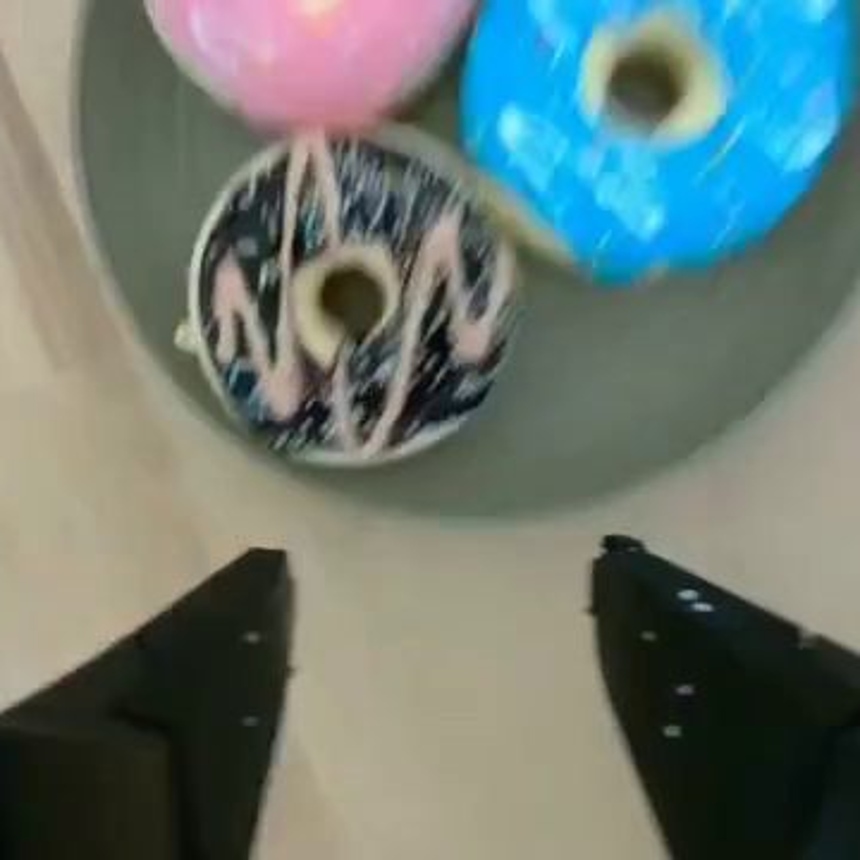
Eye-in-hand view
Q1. Does the right side of the frame lie nearer to the grey plate at pixel (794, 335) than the left side does?
A. no
B. yes
A1. B

Q2. A graduated filter darkens the photo progressively toward its top edge. Which of the pink donut at pixel (311, 48) or the brown donut at pixel (352, 302) gets darkened more?
A. the pink donut
B. the brown donut
A2. A

